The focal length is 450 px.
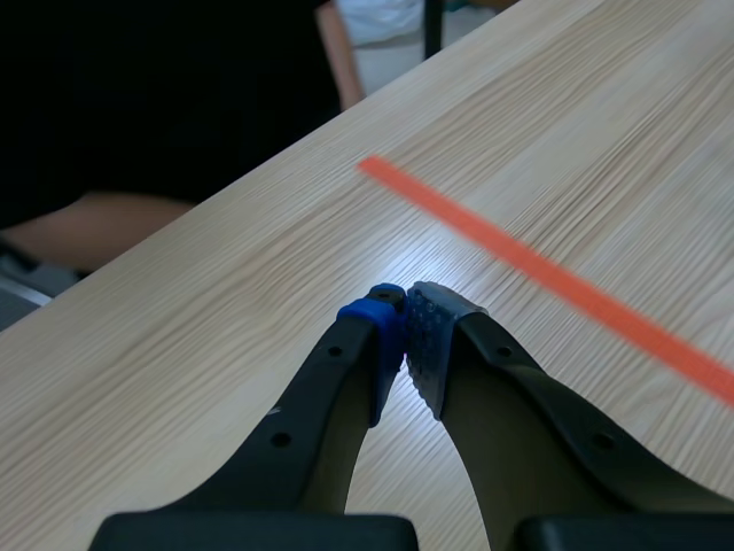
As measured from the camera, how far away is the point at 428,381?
0.11 metres

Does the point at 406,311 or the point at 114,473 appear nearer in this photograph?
the point at 406,311

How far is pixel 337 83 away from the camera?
0.58 metres

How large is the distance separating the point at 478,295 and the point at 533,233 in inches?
2.52

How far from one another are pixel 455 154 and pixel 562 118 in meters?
0.10

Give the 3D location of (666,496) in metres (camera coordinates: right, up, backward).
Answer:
(0.037, -0.026, -0.055)

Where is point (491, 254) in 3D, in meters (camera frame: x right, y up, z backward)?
(0.080, 0.020, -0.299)

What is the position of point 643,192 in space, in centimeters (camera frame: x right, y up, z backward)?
(19.3, 6.6, -31.6)

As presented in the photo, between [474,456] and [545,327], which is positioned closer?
[474,456]

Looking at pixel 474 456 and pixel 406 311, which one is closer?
pixel 474 456

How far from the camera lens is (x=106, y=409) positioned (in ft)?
0.87

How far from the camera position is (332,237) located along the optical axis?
0.32 m

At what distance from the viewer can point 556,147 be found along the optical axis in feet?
1.15

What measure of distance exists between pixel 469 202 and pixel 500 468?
265 mm

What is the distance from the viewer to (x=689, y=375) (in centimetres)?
23.7

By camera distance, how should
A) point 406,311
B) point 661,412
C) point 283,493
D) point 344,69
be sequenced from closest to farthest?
point 283,493, point 406,311, point 661,412, point 344,69

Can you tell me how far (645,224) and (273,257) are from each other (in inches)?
9.96

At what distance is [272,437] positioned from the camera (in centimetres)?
6.8

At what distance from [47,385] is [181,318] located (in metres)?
0.09

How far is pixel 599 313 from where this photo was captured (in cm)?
26.4

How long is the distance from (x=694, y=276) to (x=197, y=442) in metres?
0.31

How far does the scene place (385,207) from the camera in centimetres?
33.4

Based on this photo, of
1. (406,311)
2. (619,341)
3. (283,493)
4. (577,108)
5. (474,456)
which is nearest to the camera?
(283,493)
